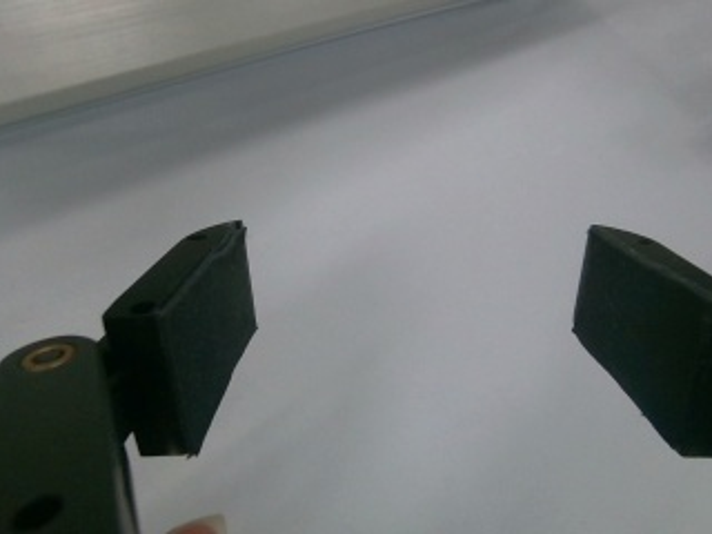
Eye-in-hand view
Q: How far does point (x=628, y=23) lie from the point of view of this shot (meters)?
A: 0.362 m from the camera.
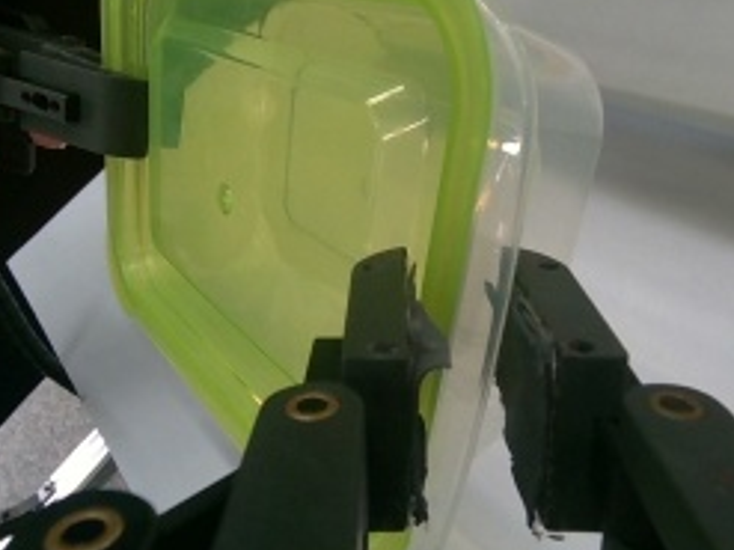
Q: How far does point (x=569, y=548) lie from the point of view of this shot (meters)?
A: 0.213 m from the camera.
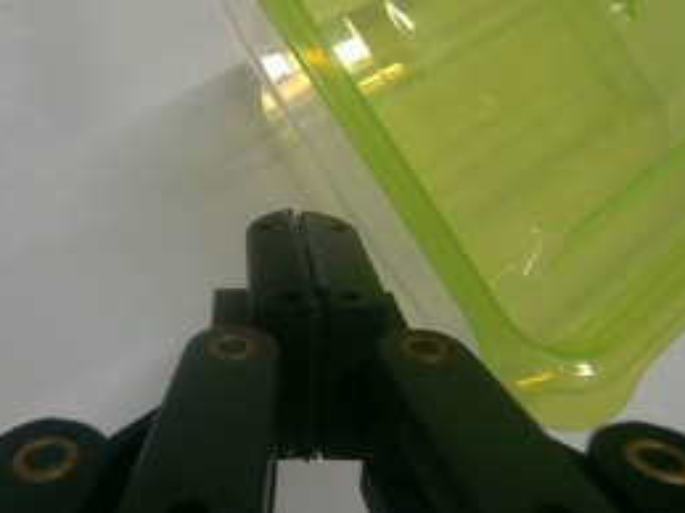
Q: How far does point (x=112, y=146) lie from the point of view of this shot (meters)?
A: 0.126 m from the camera.
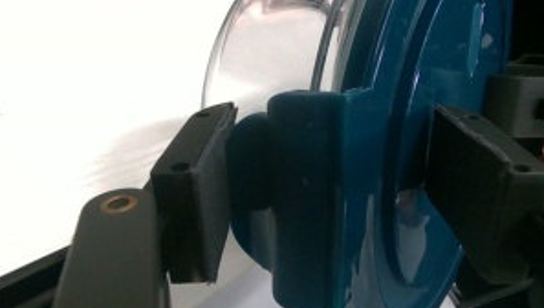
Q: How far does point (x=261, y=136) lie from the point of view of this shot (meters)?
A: 0.096 m from the camera.
